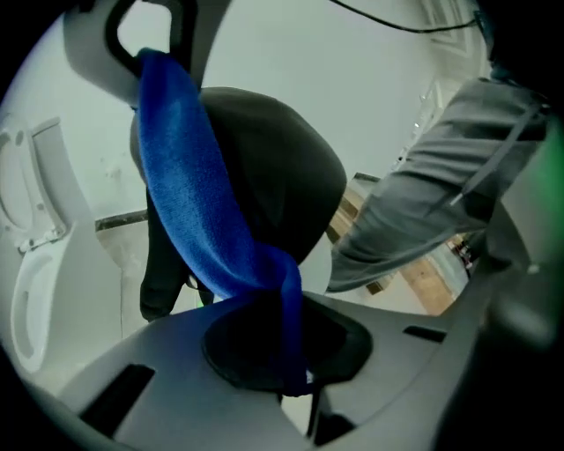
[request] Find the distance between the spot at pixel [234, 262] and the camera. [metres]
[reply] The camera is 0.106 m from the spot at pixel [234, 262].
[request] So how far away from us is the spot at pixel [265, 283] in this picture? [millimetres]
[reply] Looks like 108 mm.
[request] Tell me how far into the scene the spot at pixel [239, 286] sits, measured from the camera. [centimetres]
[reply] Somewhere near 11.0 cm.
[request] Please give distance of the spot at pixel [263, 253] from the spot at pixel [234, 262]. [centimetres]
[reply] approx 2.6 cm
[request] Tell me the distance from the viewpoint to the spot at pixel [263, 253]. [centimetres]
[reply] It's roughly 11.1 cm from the lens.
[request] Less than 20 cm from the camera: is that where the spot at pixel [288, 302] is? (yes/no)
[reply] Yes.
